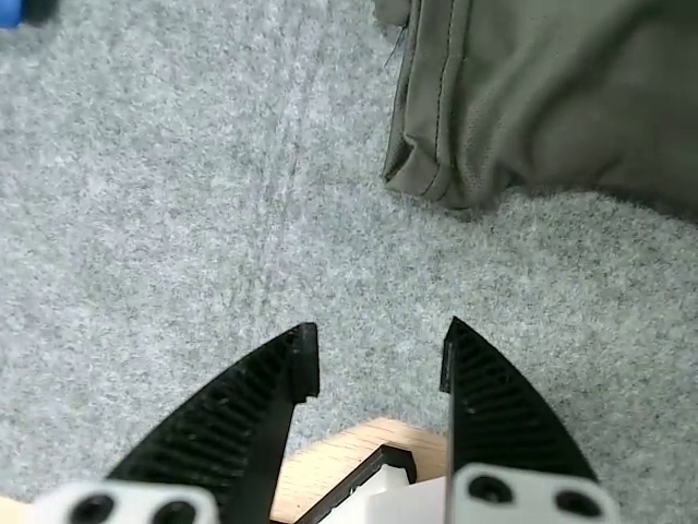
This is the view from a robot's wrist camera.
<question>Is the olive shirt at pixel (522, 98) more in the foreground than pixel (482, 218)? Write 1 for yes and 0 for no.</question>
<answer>1</answer>
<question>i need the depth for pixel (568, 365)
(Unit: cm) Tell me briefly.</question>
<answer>Relative to the camera, pixel (568, 365) sits at a depth of 19.5 centimetres.</answer>
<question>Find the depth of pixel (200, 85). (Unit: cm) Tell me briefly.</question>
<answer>Pixel (200, 85) has a depth from the camera of 18.5 centimetres.</answer>
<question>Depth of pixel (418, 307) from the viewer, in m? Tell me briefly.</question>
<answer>The distance from the camera to pixel (418, 307) is 0.196 metres.</answer>
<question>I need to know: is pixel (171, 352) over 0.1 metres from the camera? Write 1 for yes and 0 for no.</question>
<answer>1</answer>
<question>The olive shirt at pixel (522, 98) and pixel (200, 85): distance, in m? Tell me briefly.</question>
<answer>A string stretched from the olive shirt at pixel (522, 98) to pixel (200, 85) would measure 0.114 metres.</answer>
